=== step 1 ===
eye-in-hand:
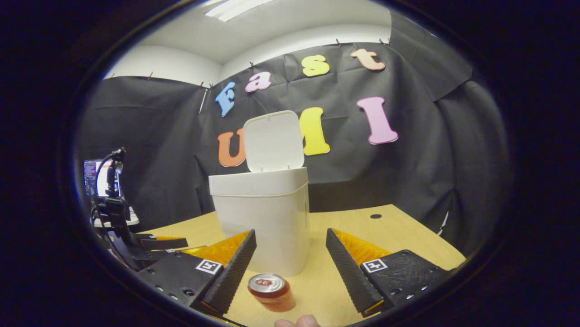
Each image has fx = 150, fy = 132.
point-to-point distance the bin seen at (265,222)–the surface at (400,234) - 0.452m.
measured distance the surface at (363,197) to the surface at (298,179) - 0.560m.
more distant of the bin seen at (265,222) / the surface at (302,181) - The surface at (302,181).
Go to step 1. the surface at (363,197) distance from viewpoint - 0.684m.
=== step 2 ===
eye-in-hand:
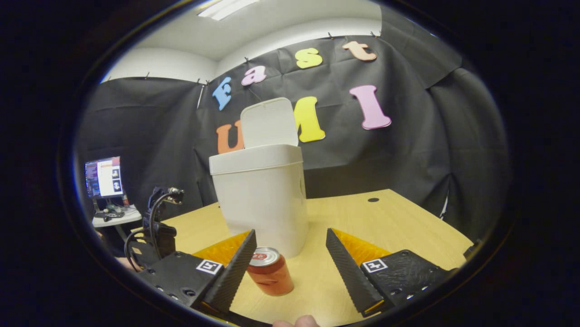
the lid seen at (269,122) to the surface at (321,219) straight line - 0.420m.
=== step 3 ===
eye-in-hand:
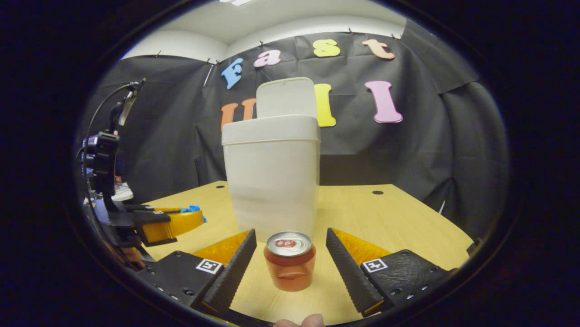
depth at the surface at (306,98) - 0.377m.
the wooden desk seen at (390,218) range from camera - 0.337m.
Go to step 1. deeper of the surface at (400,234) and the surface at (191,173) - The surface at (191,173).
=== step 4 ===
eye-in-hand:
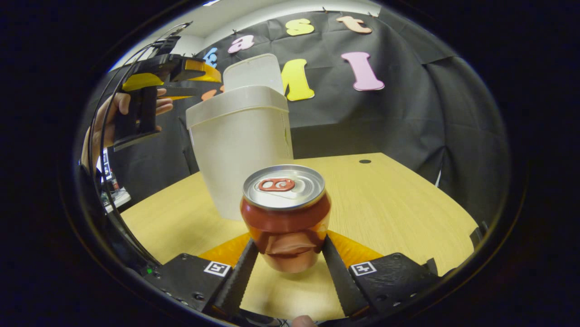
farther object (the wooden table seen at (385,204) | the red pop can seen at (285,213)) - The wooden table.
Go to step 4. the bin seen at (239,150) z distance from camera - 0.230m.
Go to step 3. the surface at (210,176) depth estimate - 1.029m.
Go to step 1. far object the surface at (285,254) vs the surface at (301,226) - The surface at (301,226).
